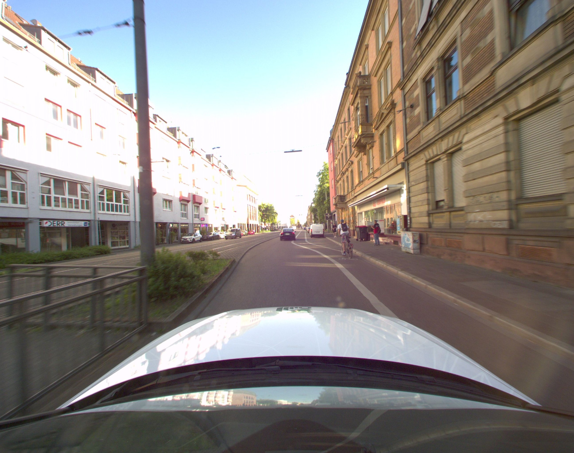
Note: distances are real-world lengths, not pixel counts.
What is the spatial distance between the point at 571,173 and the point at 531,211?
1214 mm

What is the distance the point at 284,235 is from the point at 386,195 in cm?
1294

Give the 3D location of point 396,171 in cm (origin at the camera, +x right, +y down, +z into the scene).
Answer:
(596, -301, 1211)

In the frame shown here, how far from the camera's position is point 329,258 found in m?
10.9

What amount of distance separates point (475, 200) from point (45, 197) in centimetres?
2605

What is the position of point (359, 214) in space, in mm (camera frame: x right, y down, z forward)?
(6877, -1072, 21733)

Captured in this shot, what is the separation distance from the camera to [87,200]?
64.1 ft

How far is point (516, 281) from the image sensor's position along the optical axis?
4975 mm

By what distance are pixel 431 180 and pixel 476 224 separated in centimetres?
328

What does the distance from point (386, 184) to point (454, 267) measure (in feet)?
27.0

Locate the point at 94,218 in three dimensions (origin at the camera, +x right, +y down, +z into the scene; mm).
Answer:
(-18110, -621, 19787)

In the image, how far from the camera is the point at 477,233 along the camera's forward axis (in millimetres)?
6731

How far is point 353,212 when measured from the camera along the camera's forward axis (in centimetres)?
2414

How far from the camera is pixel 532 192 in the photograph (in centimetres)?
542

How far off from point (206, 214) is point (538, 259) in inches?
1758

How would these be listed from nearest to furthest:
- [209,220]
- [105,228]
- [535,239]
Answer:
[535,239] < [105,228] < [209,220]

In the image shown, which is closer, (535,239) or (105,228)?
(535,239)

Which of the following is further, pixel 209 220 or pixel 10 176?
pixel 209 220

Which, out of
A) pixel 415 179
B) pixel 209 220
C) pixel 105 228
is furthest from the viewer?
pixel 209 220

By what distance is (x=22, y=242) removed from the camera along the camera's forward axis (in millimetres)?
18201

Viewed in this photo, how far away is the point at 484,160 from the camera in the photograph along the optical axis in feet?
21.3

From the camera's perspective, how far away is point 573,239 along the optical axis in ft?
14.3
